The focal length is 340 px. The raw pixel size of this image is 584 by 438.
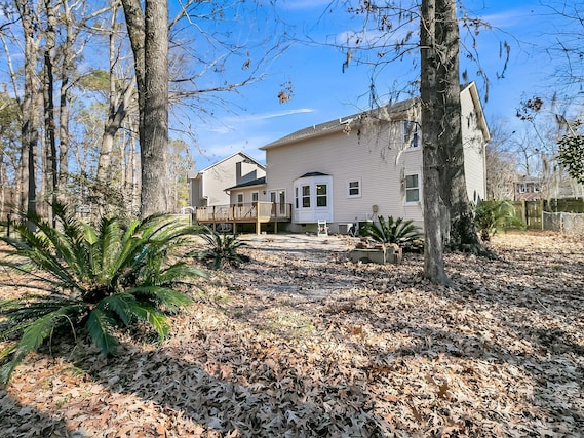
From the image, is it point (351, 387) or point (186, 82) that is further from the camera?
point (186, 82)

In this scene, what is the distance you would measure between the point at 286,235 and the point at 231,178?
13344 mm

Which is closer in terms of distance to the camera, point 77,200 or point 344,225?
point 77,200

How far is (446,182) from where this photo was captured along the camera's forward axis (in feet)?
26.5

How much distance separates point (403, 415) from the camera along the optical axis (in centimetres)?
220

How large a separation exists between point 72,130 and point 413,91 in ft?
73.4

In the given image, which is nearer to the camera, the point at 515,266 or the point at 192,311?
the point at 192,311

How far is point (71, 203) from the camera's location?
751 centimetres

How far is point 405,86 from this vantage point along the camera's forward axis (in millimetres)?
5707

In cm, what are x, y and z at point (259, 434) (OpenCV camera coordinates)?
(-20, 131, 204)

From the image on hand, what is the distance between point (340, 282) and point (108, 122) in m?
8.89

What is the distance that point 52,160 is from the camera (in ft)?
35.6

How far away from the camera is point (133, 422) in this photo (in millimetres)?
2049

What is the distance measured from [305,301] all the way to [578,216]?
44.1ft

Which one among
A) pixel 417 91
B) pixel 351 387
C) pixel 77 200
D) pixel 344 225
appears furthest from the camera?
pixel 344 225

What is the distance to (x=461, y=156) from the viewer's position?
804 centimetres

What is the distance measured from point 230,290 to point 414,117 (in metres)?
4.62

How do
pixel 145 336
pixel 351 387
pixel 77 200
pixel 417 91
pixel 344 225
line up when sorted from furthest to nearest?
1. pixel 344 225
2. pixel 77 200
3. pixel 417 91
4. pixel 145 336
5. pixel 351 387

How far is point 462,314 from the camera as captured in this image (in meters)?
3.82

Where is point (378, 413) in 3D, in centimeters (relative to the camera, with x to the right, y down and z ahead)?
(56, 128, 220)

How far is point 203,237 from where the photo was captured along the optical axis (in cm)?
600

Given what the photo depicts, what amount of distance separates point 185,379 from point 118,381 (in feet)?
1.58

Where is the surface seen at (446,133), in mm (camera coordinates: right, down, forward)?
(3642, -2003, 7908)
